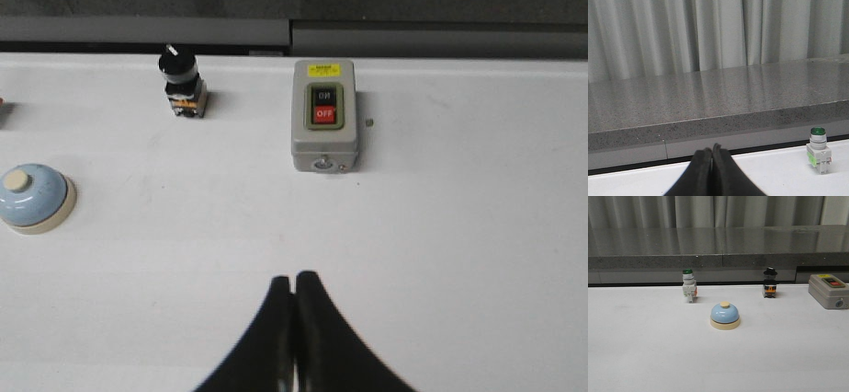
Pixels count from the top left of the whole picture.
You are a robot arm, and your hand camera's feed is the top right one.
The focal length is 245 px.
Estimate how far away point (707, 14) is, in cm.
106.2
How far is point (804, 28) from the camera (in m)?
1.110
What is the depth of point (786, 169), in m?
0.478
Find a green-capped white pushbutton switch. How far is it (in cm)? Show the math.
Position in the image: (818, 157)
Opposite edges: (812, 128), (825, 173)
Apparent size = sqrt((825 - 812)**2 + (173 - 128)**2) = 47 px
True size ~ 8.6 cm
Distance = focal length * true size / apparent size = 245 * 8.6 / 47 = 44.8 cm
